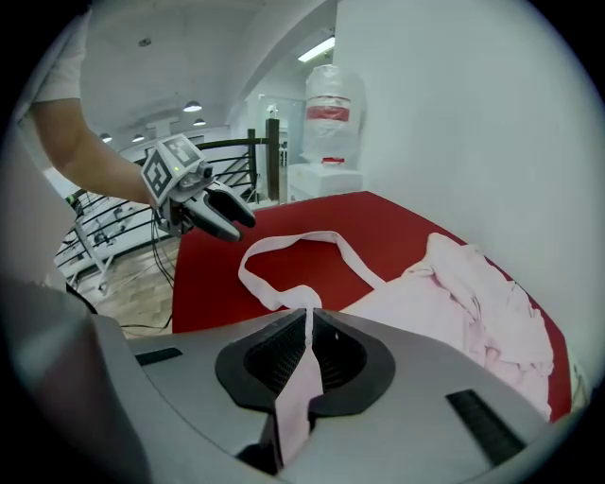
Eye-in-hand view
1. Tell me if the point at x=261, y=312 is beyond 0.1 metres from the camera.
yep
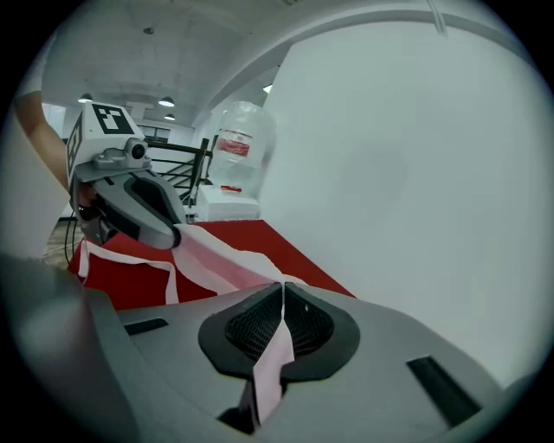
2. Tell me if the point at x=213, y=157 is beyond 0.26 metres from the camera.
yep
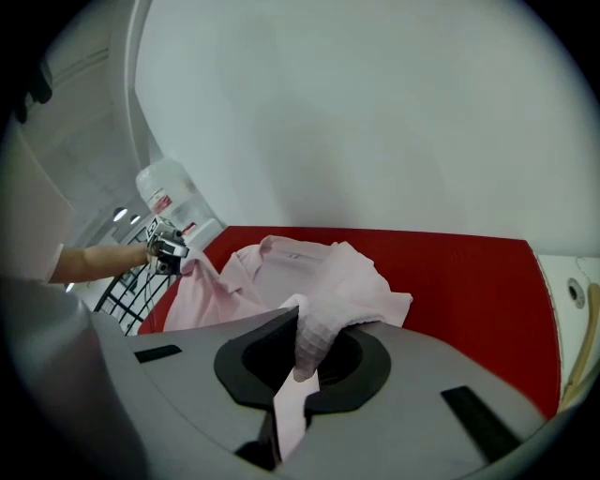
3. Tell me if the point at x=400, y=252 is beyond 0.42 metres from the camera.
nope
